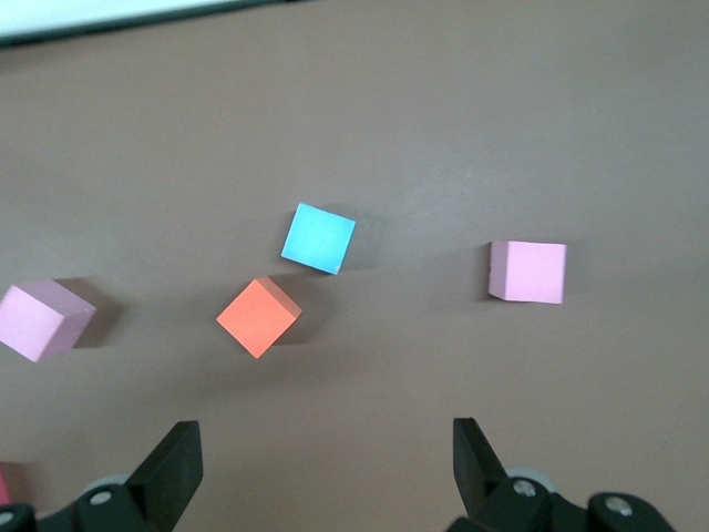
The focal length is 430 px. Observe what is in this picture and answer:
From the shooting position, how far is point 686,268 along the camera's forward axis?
49.8cm

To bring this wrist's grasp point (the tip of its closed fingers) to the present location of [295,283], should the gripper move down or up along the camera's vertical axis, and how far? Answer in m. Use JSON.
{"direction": "up", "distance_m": 0.042}

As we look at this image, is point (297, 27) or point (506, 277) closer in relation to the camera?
point (506, 277)

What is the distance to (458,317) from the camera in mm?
503

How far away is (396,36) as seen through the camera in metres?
0.485

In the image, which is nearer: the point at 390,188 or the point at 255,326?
the point at 255,326

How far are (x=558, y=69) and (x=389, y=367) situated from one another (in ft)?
1.299

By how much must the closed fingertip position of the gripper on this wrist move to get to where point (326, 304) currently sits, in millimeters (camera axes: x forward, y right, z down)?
(340, -25, -17)

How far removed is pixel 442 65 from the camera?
19.18 inches

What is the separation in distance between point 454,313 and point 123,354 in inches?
15.57

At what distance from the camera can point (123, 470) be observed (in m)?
0.514

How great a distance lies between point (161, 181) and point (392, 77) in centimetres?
29.3

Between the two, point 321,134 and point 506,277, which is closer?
point 506,277

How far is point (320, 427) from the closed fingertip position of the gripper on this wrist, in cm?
37.2

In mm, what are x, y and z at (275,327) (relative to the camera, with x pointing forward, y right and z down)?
(442, -84, 61)

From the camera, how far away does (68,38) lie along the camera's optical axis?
0.492 metres

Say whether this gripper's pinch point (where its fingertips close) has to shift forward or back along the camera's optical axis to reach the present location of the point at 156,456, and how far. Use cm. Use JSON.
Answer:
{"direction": "back", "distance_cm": 4.1}

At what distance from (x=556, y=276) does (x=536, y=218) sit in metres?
0.087

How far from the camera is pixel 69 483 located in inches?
20.28

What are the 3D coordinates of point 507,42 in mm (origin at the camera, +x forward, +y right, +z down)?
(486, 172, -257)

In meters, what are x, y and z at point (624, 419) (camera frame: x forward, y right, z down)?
(0.508, 0.320, 0.182)

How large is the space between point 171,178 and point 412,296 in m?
0.312

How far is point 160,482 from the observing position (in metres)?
0.117

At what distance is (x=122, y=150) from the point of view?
49.3 cm

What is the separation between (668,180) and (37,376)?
2.559ft
